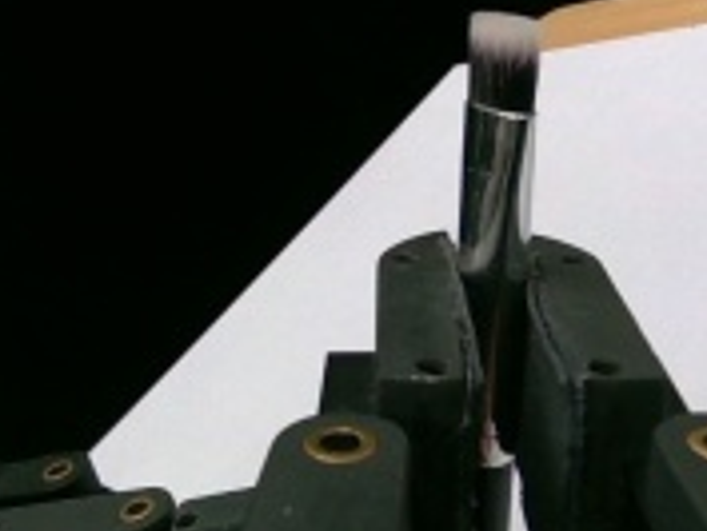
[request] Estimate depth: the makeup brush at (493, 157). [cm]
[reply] 9.0 centimetres
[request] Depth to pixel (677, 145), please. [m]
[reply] 0.384 metres
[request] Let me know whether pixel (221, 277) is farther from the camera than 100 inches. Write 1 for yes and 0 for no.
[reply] 0
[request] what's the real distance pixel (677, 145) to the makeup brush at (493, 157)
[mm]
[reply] 326 millimetres
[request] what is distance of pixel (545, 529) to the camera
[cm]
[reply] 8.5 centimetres
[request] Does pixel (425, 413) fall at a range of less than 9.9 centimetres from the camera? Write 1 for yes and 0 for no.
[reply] 1
